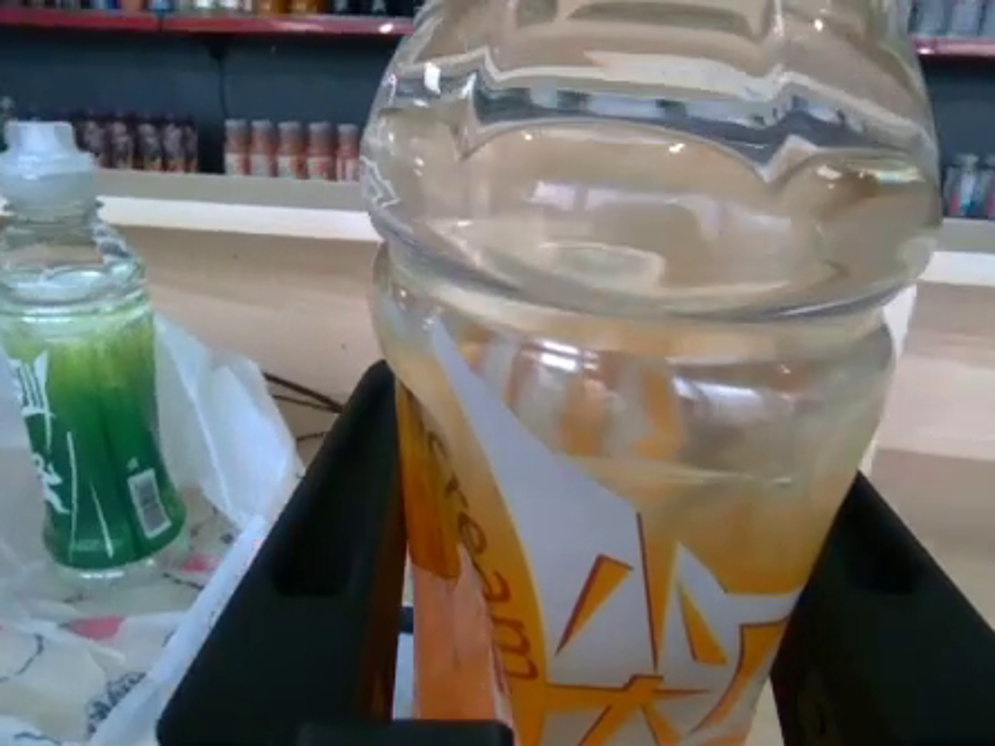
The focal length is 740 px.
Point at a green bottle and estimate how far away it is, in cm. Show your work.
Position in the image: (77, 360)
Edge pixels: (25, 121), (132, 562)
Size in the image = √((132 − 25)² + (562 − 121)²) = 454 px
Actual size ≈ 22.1 cm
Distance = focal length × actual size / size in the image = 740 × 22.1 / 454 = 36.0 cm
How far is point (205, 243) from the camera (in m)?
0.600
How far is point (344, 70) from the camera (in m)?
1.800
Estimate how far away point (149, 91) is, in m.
1.901
